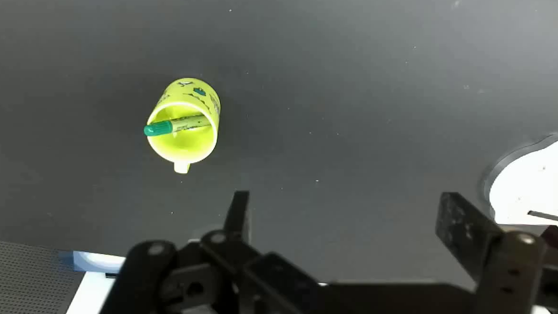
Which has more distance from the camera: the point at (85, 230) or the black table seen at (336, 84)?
point at (85, 230)
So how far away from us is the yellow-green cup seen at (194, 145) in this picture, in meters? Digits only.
0.488
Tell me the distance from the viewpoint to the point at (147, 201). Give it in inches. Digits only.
23.8
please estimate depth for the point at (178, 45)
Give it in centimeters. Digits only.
47.7
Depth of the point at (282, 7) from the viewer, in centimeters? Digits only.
46.4
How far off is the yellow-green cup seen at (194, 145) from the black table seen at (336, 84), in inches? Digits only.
9.0
